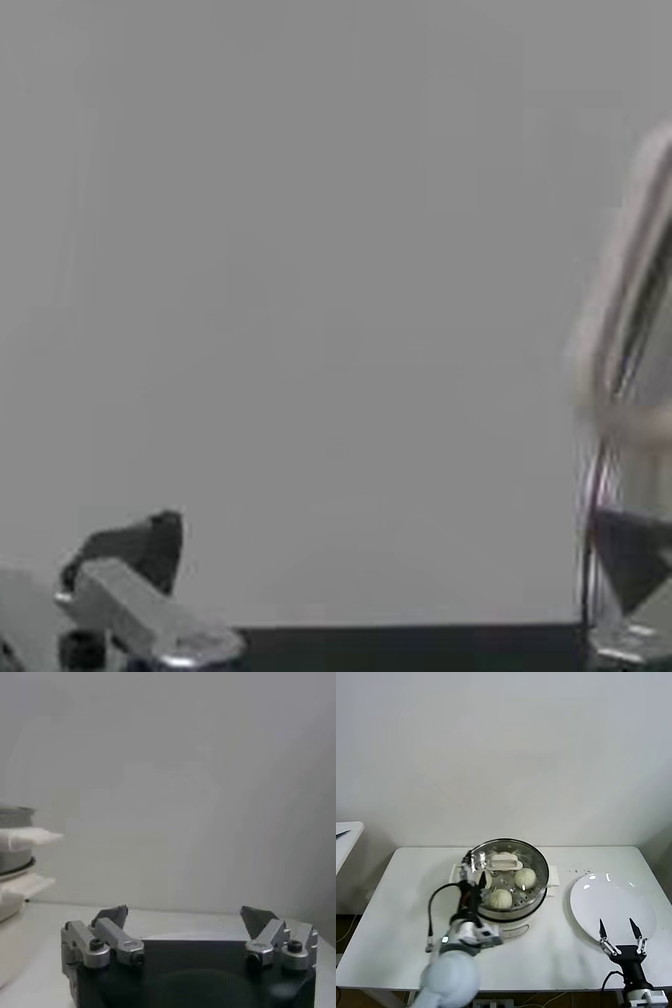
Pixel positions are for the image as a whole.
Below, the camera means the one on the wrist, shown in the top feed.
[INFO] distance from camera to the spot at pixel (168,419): 58.1 centimeters.
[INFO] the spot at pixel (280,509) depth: 59.1 centimeters.
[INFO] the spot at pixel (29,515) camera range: 58.2 centimeters.
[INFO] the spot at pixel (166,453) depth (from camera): 58.3 centimeters.
